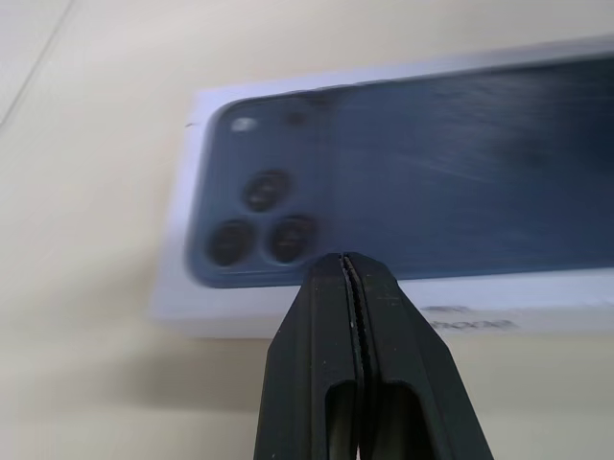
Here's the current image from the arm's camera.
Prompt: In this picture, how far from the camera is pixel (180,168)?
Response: It's roughly 13.0 centimeters from the lens.

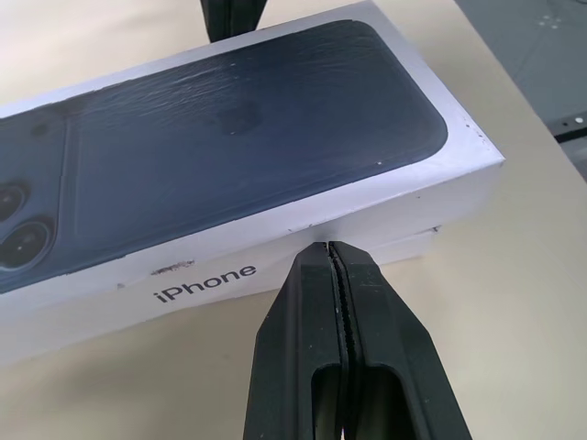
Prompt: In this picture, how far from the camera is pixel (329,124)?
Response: It's roughly 10.5 centimeters from the lens.

